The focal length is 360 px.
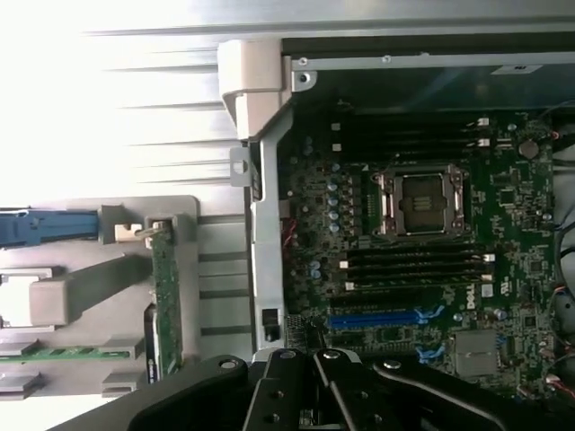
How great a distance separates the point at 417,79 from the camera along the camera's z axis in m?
0.251

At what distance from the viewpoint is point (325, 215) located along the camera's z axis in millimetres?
358

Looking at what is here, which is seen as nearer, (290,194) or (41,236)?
(41,236)

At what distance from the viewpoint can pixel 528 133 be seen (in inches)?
14.25

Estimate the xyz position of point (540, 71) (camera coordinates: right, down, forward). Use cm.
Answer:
(18.2, -10.7, 25.1)

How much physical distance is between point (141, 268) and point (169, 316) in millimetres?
78

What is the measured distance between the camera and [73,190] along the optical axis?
14.58 inches

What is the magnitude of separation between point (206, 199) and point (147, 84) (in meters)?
0.135

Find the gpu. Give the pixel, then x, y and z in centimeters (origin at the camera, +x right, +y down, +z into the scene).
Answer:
(165, 297), at (-10.7, 6.9, 31.1)

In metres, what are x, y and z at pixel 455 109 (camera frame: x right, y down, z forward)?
(0.168, -0.110, 0.349)

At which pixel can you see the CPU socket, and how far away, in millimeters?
[421, 202], 359 millimeters

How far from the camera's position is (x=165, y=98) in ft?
1.212

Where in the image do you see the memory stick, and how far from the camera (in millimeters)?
(53, 353), 351 millimeters

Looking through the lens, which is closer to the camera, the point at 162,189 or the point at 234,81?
the point at 234,81

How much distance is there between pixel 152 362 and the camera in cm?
29.6

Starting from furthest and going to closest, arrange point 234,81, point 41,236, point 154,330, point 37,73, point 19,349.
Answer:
point 37,73, point 19,349, point 154,330, point 41,236, point 234,81

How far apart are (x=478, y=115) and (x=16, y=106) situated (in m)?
0.479

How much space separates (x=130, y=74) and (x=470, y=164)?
0.365 meters

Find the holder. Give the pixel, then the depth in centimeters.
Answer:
[107, 269], 30.3 centimeters

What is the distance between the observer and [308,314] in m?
0.362

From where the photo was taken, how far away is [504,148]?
0.362 metres
